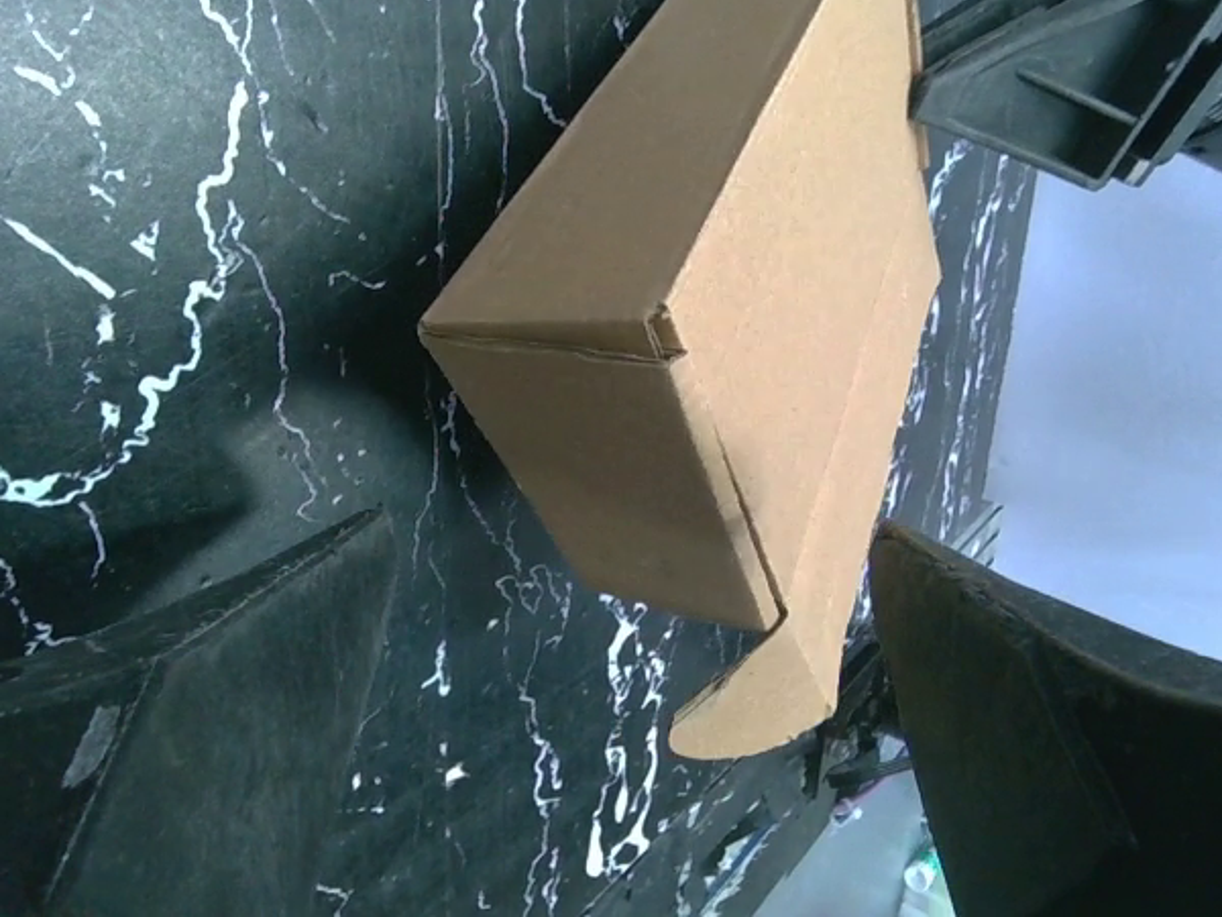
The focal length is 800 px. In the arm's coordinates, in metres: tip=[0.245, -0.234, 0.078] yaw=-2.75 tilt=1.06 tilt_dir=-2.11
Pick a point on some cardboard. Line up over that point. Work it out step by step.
Cardboard: at (677, 335)
Spot straight below the gripper: (406, 465)
Gap right in the image ≈ -0.008 m (measured parallel to the ground, though from here the point appears right of the landing spot)
Gap up in the image ≈ 0.041 m
Image right, in the arm's axes = (cos(yaw), sin(yaw)) = (cos(-2.75), sin(-2.75)) = (-0.924, -0.382)
Image up, in the arm's axes = (-sin(yaw), cos(yaw)) = (0.382, -0.924)
Move = gap right · image right + gap up · image up = -0.008 · (-0.924, -0.382) + 0.041 · (0.382, -0.924) = (0.023, -0.035) m
Target = tip + move = (0.245, -0.234) + (0.023, -0.035) = (0.268, -0.269) m
Length of the move = √(0.023² + (-0.035)²) = 0.042 m
Lined up already (within 0.02 m)? 0.042 ≥ 0.02, so no
